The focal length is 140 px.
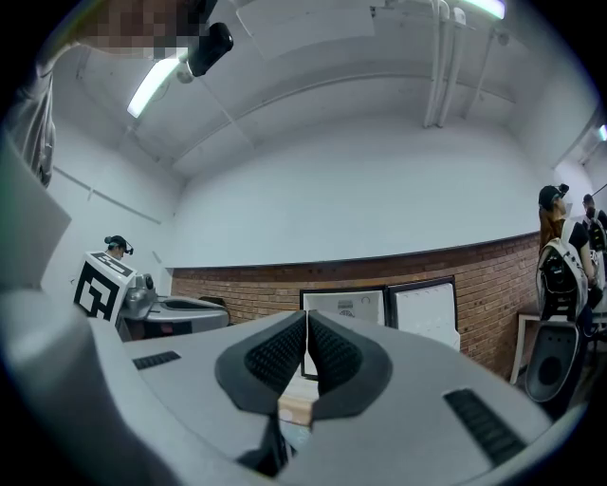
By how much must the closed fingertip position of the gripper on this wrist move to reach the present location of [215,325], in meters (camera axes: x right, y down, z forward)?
(-0.105, 0.054, 0.040)

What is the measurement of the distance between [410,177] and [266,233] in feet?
4.175

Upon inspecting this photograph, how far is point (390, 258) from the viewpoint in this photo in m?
0.951

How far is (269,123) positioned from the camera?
4.855 ft

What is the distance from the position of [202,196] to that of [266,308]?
6.042 ft

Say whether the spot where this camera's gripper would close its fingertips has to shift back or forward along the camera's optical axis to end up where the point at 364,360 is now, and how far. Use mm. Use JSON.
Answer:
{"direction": "back", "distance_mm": 63}

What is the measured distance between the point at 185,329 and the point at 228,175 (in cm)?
209.4

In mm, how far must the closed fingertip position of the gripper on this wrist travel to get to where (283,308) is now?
1156

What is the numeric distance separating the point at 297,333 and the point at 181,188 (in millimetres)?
3319

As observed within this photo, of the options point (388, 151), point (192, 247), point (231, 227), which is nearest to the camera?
point (388, 151)

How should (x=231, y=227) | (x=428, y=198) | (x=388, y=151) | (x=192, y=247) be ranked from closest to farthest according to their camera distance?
1. (x=428, y=198)
2. (x=388, y=151)
3. (x=231, y=227)
4. (x=192, y=247)

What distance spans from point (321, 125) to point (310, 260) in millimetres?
1568

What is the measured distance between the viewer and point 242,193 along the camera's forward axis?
4.875 ft

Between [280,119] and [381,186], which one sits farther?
[280,119]

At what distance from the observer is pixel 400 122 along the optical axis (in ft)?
3.630

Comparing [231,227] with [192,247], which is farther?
[192,247]

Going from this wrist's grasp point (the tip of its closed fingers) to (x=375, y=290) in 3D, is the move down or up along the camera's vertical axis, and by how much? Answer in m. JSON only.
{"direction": "down", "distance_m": 0.171}

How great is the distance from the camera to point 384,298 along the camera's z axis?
0.547 meters

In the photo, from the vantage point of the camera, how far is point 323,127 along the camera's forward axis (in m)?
1.403

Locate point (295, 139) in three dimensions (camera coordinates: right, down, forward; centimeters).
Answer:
(-11.5, -119.4, 148.8)

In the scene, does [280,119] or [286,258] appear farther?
[280,119]

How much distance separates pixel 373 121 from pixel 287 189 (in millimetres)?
1245

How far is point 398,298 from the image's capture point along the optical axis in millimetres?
497

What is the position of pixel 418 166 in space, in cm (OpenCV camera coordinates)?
(95.0, -61.3, 93.2)

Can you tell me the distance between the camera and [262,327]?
0.242 ft

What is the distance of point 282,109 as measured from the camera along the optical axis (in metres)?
1.319

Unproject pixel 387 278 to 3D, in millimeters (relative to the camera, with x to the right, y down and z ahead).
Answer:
(588, 277, 922)
